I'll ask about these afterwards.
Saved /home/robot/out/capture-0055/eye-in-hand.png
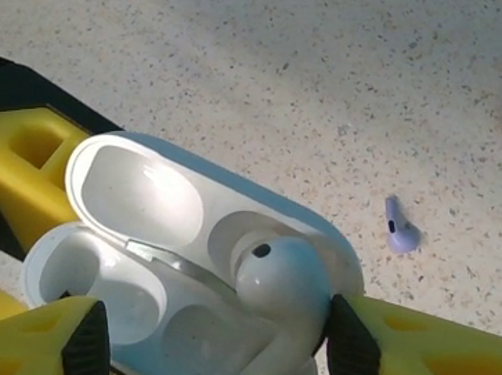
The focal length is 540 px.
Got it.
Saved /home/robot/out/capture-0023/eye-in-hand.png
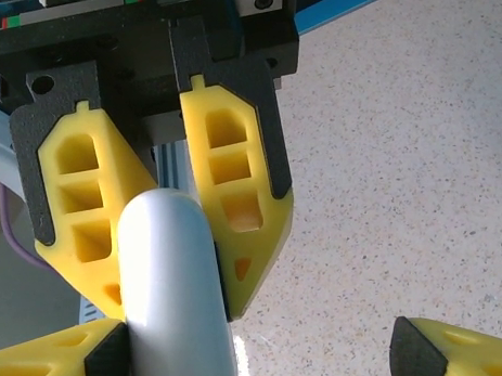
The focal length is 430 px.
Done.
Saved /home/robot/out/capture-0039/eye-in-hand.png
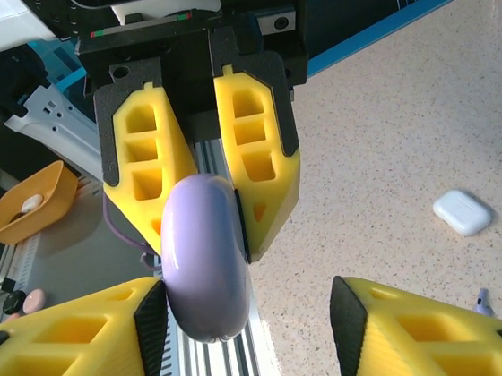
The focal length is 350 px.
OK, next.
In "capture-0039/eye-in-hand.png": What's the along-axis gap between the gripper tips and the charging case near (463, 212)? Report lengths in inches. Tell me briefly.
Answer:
Looks like 11.3 in.
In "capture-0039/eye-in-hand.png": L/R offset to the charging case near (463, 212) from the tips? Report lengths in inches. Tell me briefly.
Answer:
It's 10.4 in right.
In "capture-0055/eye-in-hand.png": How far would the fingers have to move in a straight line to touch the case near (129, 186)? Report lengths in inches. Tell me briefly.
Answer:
Around 1.2 in to the case near (129, 186).
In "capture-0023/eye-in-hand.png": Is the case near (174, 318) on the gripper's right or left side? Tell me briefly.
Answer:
My answer: left.
